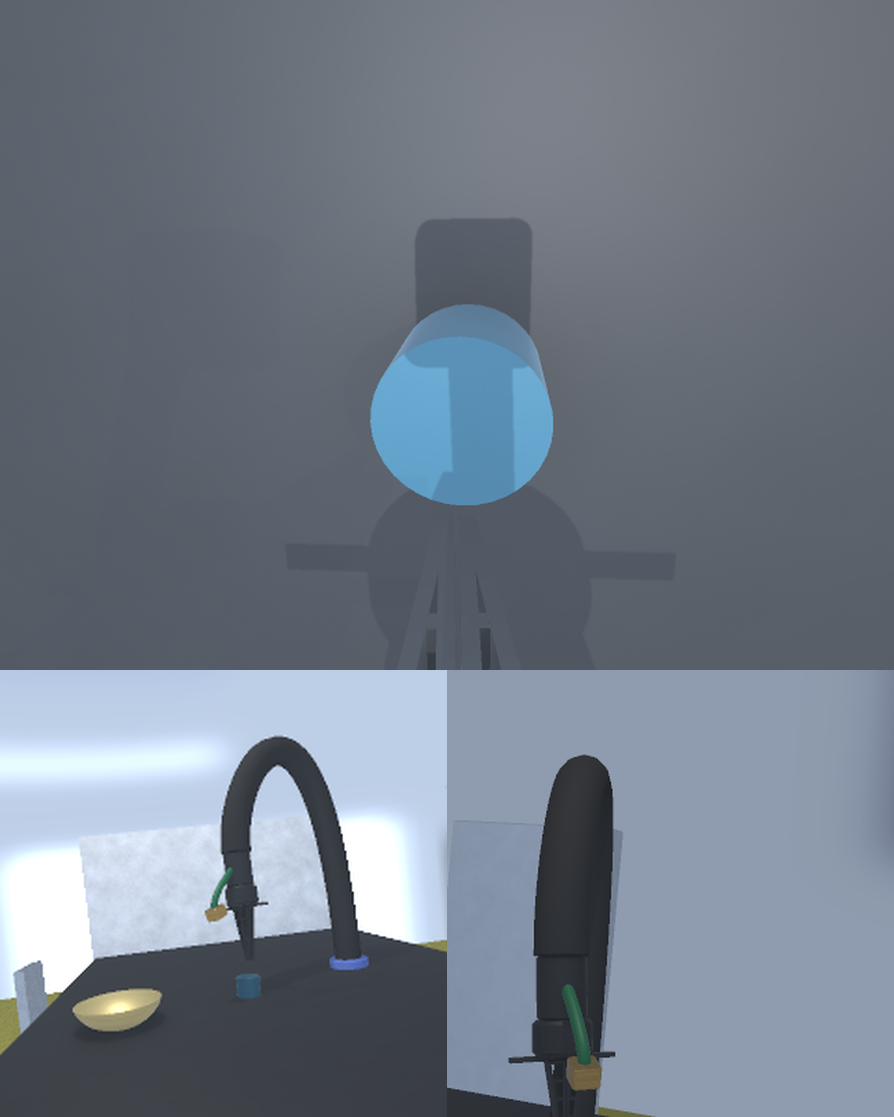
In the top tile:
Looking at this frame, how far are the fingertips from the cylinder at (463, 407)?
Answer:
around 36 mm
